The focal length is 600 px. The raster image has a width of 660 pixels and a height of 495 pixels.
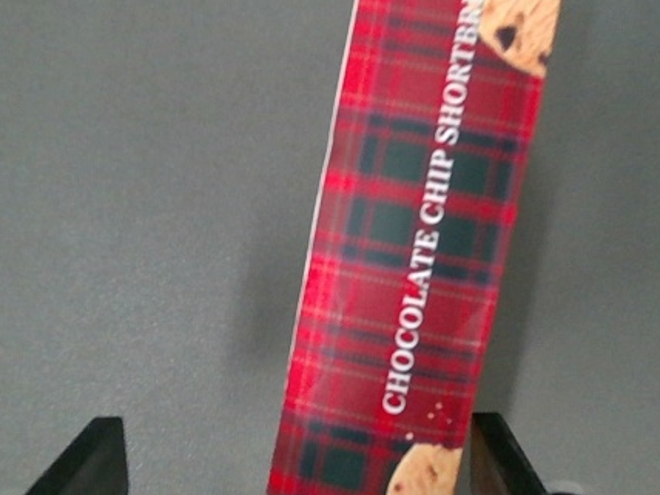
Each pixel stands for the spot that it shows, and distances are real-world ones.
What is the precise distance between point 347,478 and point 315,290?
0.037 m

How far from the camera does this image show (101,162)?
0.655ft

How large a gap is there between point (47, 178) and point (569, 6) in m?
0.182

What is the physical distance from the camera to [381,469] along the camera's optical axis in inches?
4.62

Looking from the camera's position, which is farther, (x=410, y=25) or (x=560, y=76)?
(x=560, y=76)

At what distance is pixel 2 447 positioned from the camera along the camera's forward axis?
0.676ft

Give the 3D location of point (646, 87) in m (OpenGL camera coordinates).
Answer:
(0.104, 0.052, -0.191)

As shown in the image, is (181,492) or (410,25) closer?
(410,25)

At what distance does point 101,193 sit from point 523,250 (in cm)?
14.2

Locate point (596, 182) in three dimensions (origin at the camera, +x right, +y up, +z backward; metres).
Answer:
(0.087, 0.021, -0.194)

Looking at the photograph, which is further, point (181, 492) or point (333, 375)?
point (181, 492)

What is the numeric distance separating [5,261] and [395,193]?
15.1 centimetres

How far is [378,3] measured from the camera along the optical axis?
114 mm

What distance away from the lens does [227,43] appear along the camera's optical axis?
0.642ft

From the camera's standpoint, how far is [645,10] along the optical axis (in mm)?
190

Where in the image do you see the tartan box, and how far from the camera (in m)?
[426,250], 0.115 m

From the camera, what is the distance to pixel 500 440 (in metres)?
0.131

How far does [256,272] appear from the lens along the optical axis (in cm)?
20.0
